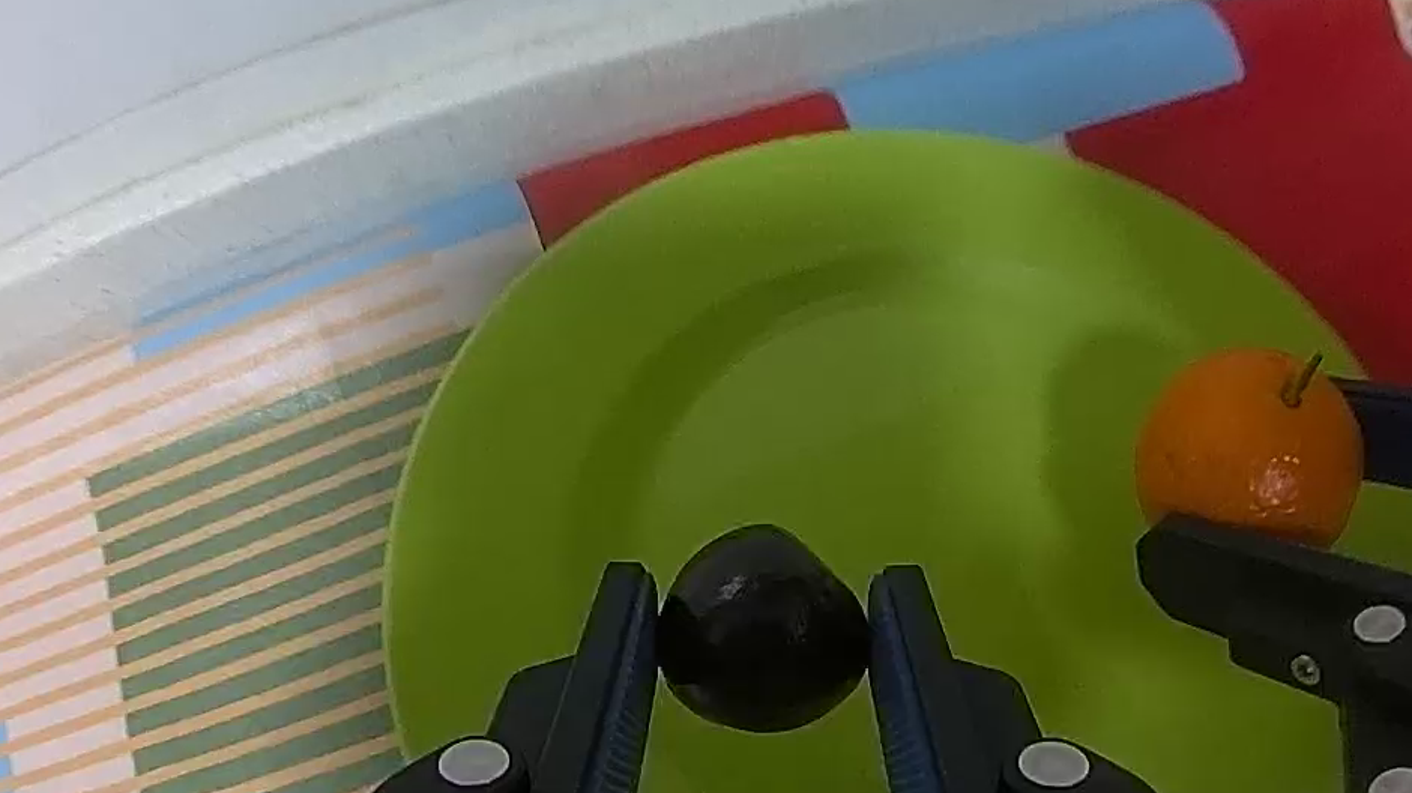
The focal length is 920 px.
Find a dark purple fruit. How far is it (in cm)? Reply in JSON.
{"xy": [759, 642], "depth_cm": 11.0}
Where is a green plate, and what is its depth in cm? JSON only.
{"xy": [885, 344], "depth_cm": 20.5}
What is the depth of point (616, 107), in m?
0.22
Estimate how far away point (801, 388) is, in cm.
19.8
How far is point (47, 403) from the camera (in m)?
0.18
